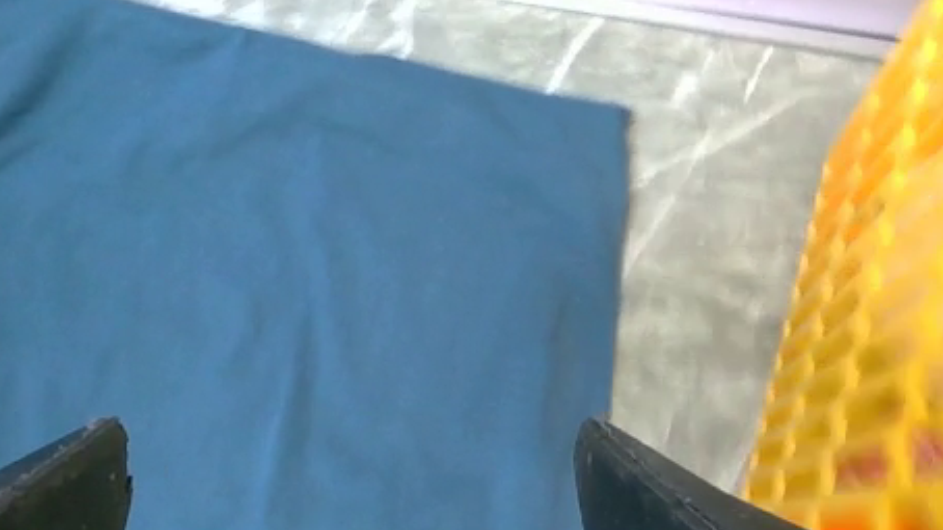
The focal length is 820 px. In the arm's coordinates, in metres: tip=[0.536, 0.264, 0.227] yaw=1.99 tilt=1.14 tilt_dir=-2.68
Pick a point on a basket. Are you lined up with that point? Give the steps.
Basket: at (892, 439)
Where the gripper would land if lowered straight down: (424, 509)
Offset right in the picture ≈ 0.122 m
Offset up in the picture ≈ 0.007 m
Picture right, in the arm's axes = (cos(yaw), sin(yaw)) = (cos(1.99), sin(1.99)) = (-0.407, 0.913)
Picture up, in the arm's axes = (-sin(yaw), cos(yaw)) = (-0.913, -0.407)
Move = offset right × picture right + offset up × picture up = 0.122 × (-0.407, 0.913) + 0.007 × (-0.913, -0.407) = (-0.056, 0.109) m
Goal = tip + move = (0.536, 0.264) + (-0.056, 0.109) = (0.480, 0.373) m
Distance to move = √((-0.056)² + 0.109²) = 0.123 m
Lined up (within 0.02 m)? 0.123 ≥ 0.02, so no
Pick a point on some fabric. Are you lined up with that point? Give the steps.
Fabric: at (11, 210)
Where the gripper would land if lowered straight down: (424, 509)
Offset right in the picture ≈ -0.197 m
Offset up in the picture ≈ 0.140 m
Picture right, in the arm's axes = (cos(yaw), sin(yaw)) = (cos(1.99), sin(1.99)) = (-0.407, 0.913)
Picture up, in the arm's axes = (-sin(yaw), cos(yaw)) = (-0.913, -0.407)
Move = offset right × picture right + offset up × picture up = -0.197 × (-0.407, 0.913) + 0.140 × (-0.913, -0.407) = (-0.048, -0.237) m
Goal = tip + move = (0.536, 0.264) + (-0.048, -0.237) = (0.488, 0.027) m
Distance to move = √((-0.048)² + (-0.237)²) = 0.242 m
Lined up (within 0.02 m)? 0.242 ≥ 0.02, so no
